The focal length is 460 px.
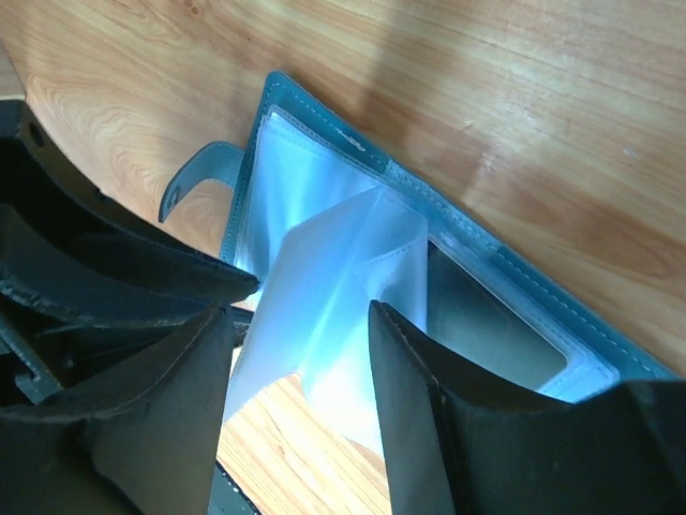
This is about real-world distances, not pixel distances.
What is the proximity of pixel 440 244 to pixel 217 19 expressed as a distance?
129mm

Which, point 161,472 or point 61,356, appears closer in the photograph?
point 161,472

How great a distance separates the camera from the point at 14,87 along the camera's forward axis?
325 millimetres

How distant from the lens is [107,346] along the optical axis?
6.08 inches

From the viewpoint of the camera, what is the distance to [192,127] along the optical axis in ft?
0.706

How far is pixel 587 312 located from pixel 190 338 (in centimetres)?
10.5

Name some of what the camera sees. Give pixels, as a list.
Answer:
- clear sleeve page (334,258)

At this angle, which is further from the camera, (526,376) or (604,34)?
(526,376)

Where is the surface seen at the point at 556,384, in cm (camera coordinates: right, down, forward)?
(6.2, 3.7, 14.0)

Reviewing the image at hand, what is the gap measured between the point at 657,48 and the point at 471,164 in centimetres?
4.9

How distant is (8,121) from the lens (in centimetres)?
12.1

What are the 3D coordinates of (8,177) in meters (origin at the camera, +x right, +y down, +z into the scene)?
(-0.098, -0.023, 0.125)

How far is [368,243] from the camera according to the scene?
150 millimetres

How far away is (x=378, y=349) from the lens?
13.0 centimetres

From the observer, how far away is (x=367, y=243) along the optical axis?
0.151 metres

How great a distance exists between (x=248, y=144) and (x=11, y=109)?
0.086 meters

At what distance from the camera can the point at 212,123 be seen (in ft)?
0.672

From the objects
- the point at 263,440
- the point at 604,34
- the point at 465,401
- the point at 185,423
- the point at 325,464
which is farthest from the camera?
the point at 263,440
